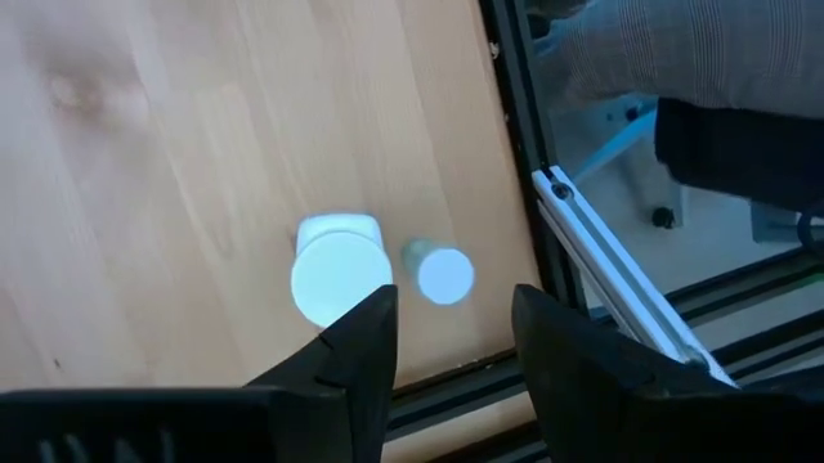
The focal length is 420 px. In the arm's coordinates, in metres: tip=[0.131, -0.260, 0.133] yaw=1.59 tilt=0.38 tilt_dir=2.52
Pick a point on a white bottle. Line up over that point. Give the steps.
White bottle: pixel (343, 269)
Going straight down, the gripper lands at: (378, 256)
Error right in the image ≈ -0.026 m
Error up in the image ≈ 0.004 m
Image right, in the arm's axes = (cos(yaw), sin(yaw)) = (cos(1.59), sin(1.59)) = (-0.019, 1.000)
Image up, in the arm's axes = (-sin(yaw), cos(yaw)) = (-1.000, -0.019)
Move = error right × image right + error up × image up = -0.026 × (-0.019, 1.000) + 0.004 × (-1.000, -0.019) = (-0.004, -0.026) m
New position = tip + move = (0.131, -0.260) + (-0.004, -0.026) = (0.127, -0.286) m
Length of the move = √((-0.004)² + (-0.026)²) = 0.026 m
Lined up before the move (within 0.02 m)? 0.026 ≥ 0.02, so no
